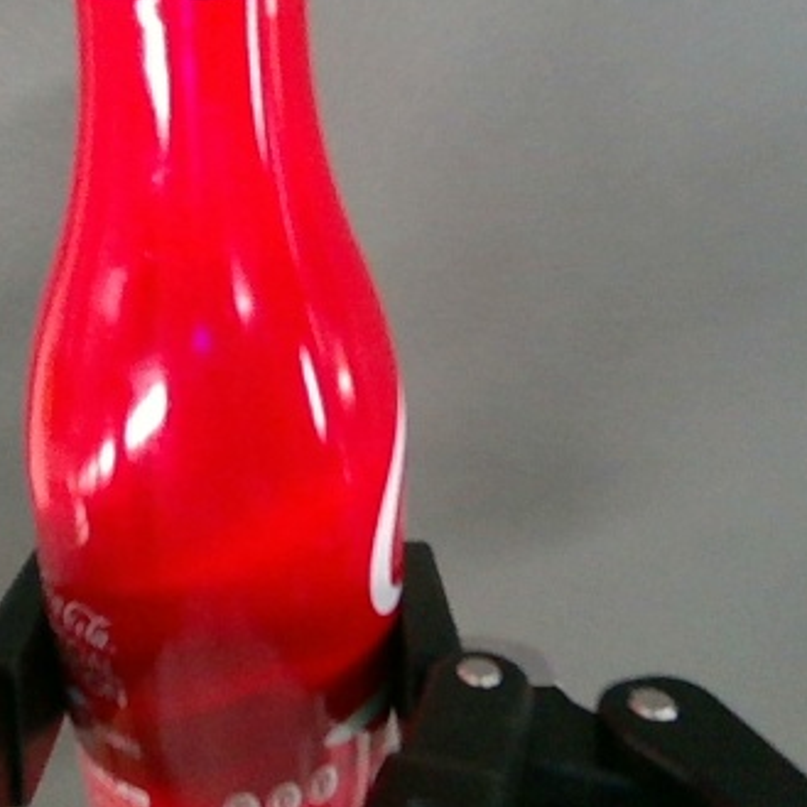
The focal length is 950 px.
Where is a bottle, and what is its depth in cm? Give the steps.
Position in the image: (217, 415)
Endpoints: (42, 311), (381, 311)
Size in pixels = 381 - 42 = 339 px
True size ≈ 4.3 cm
Distance from the camera = focal length * true size / size in pixels = 950 * 4.3 / 339 = 12.1 cm
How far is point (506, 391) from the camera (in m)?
0.281
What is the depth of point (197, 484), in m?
0.111
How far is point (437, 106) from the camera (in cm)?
25.8
